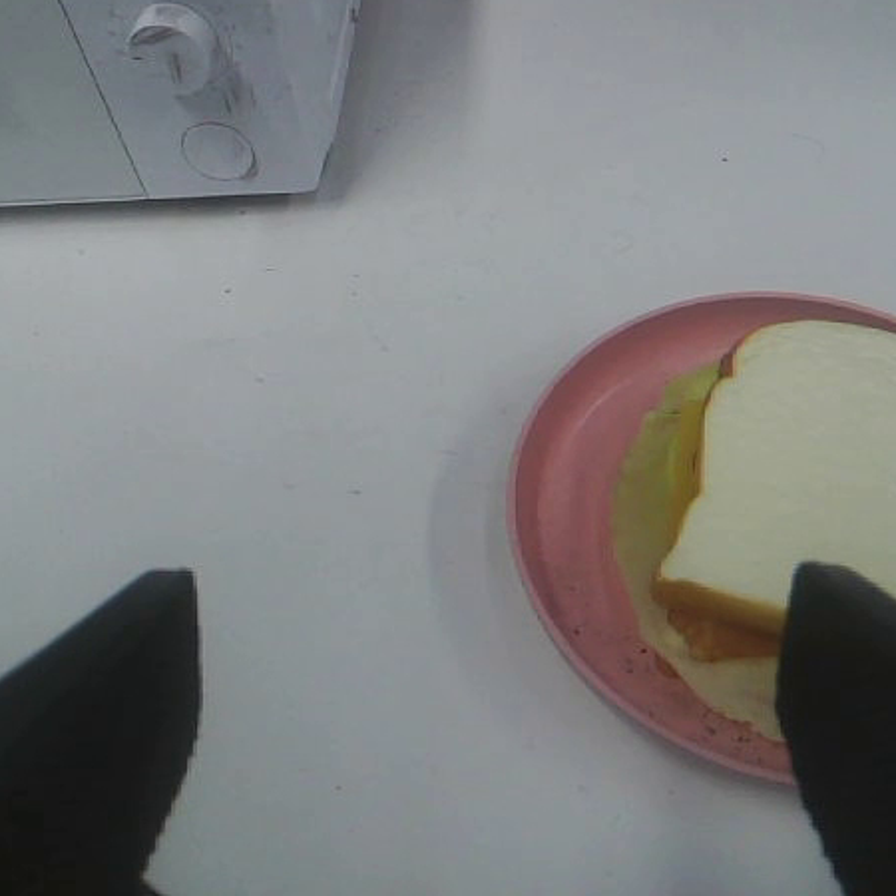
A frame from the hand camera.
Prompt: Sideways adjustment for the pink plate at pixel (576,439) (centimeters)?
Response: 4.2 centimetres to the right

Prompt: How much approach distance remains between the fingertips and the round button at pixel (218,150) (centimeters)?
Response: roughly 41.3 centimetres

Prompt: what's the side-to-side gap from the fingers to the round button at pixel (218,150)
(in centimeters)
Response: 12.8 centimetres to the left

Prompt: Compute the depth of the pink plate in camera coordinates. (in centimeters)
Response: roughly 41.7 centimetres

